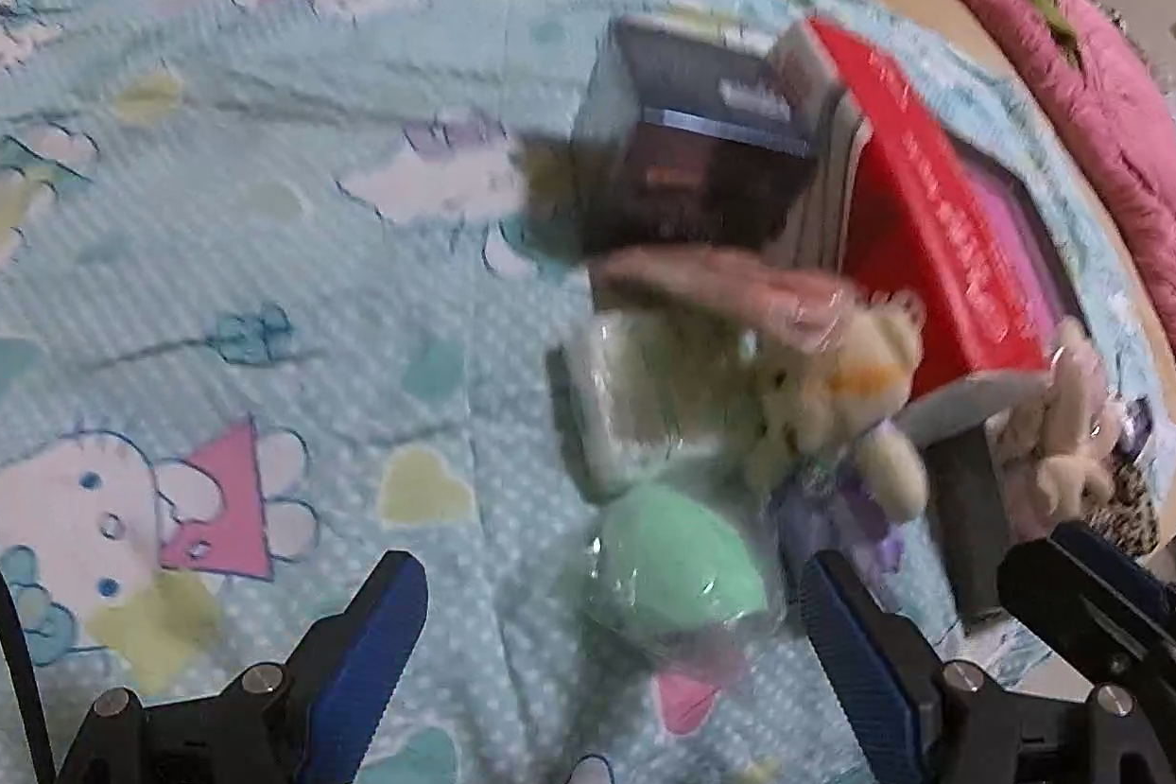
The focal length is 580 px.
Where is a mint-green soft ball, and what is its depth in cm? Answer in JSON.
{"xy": [678, 568], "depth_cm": 14.9}
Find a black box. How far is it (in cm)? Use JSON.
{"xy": [688, 146], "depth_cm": 18.4}
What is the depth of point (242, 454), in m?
0.14
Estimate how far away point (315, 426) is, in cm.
15.6
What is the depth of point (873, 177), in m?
0.18
